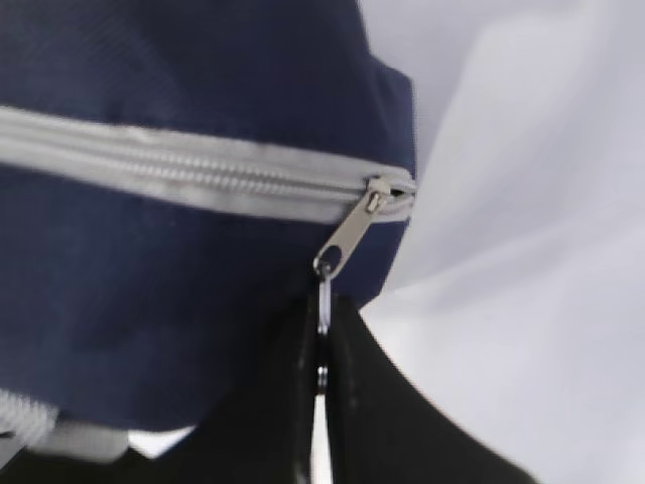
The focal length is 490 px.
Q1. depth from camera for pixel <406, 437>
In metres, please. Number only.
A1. 0.065

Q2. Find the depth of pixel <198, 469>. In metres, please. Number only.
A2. 0.058

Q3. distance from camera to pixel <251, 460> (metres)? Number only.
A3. 0.060

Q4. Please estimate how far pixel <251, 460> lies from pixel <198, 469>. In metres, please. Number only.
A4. 0.006

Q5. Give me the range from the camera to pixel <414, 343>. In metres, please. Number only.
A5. 0.248

